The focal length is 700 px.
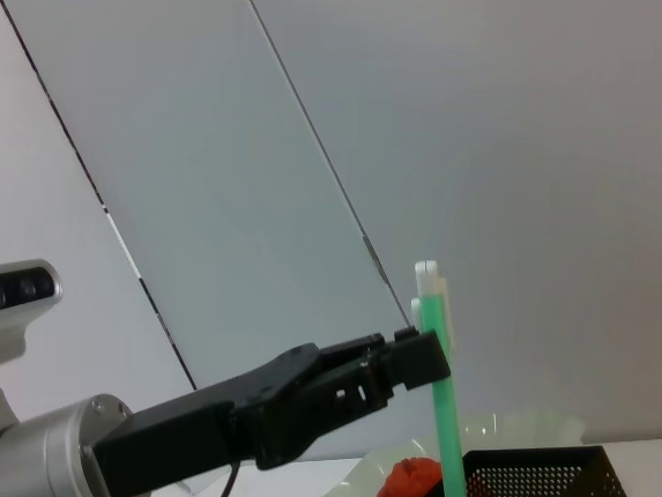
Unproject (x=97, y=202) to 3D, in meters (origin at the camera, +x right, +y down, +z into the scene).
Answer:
(-0.306, -0.060, 0.921)

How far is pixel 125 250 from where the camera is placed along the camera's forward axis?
36.54 inches

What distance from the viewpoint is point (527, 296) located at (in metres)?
0.538

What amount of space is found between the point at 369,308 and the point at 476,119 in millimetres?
223

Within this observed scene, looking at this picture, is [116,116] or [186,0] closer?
[186,0]

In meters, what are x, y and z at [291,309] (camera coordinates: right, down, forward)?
(-0.042, 0.064, 0.740)

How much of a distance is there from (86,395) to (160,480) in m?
0.625

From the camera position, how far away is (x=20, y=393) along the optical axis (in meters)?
0.820

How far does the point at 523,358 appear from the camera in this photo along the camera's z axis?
0.562 meters

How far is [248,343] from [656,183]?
50.3 cm

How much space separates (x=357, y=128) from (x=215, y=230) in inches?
10.08

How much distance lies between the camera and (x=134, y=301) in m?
0.921

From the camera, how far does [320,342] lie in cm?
72.8

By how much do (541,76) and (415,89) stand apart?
0.103 meters

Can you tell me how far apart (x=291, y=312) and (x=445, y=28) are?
352 millimetres

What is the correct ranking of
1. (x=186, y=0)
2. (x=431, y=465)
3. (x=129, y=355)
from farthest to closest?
(x=129, y=355), (x=186, y=0), (x=431, y=465)

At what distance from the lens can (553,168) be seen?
48.6 centimetres

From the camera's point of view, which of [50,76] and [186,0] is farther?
[50,76]

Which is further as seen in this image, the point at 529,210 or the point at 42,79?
the point at 42,79

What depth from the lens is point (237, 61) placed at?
2.164ft

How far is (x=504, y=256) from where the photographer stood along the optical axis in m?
0.539

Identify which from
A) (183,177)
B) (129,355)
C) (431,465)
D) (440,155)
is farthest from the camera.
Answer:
(129,355)

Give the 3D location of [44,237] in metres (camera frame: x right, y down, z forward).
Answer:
(-0.355, -0.014, 0.873)
